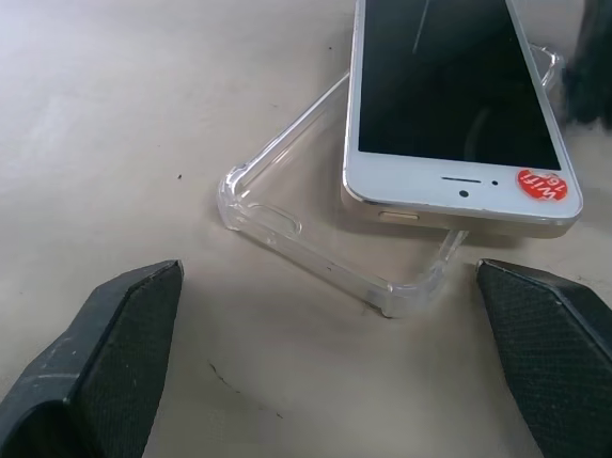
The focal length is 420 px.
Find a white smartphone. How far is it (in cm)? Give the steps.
Pixel: (455, 146)
Endpoints: (349, 105), (555, 121)
Apparent size = √((555 − 349)² + (121 − 105)²) = 207 px
True size ≈ 5.5 cm
Depth = focal length × true size ÷ apparent size = 420 × 5.5 ÷ 207 = 11.2 cm
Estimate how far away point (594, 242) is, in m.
0.110
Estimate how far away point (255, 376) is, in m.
0.091
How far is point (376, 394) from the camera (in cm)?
8.9
